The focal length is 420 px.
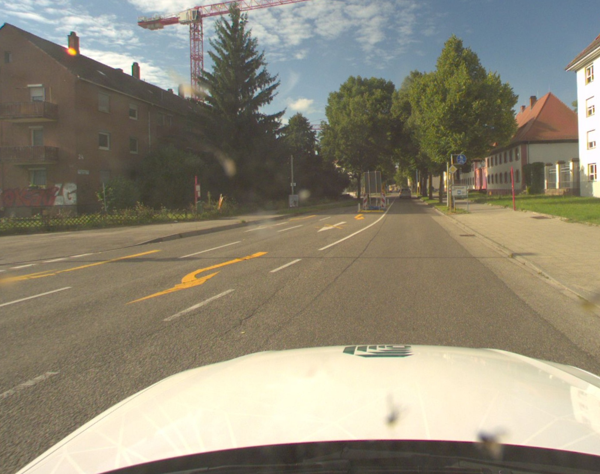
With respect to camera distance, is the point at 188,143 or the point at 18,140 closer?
the point at 18,140

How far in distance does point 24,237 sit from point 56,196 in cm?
1311

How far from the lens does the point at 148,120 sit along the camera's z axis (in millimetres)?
37266

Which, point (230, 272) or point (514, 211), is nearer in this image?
point (230, 272)

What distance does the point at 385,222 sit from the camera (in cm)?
2004

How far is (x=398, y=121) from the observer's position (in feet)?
179

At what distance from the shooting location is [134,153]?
118ft

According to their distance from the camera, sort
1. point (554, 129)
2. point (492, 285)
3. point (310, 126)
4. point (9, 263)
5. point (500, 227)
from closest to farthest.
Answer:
point (492, 285), point (9, 263), point (500, 227), point (554, 129), point (310, 126)

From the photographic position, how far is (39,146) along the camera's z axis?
29137 millimetres

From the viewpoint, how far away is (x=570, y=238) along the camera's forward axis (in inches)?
427

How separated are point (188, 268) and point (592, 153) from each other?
112ft

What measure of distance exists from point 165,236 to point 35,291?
7698 millimetres

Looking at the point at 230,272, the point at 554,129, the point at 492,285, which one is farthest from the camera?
the point at 554,129

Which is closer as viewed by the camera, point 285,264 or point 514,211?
point 285,264

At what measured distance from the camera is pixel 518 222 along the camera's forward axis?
16.1m

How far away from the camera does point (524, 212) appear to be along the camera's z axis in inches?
818

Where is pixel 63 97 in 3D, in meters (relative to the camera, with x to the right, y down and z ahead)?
(-15.27, -9.27, 29.79)

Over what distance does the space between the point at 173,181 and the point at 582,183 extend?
33.6 m

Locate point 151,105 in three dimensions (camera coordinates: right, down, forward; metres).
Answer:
(-12.35, -11.17, 37.18)

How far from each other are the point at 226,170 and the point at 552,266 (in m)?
31.8

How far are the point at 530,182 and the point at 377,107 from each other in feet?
68.9

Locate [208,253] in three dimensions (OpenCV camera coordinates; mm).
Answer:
(-2239, 359, 11444)

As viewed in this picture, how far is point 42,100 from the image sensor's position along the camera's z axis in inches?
1301
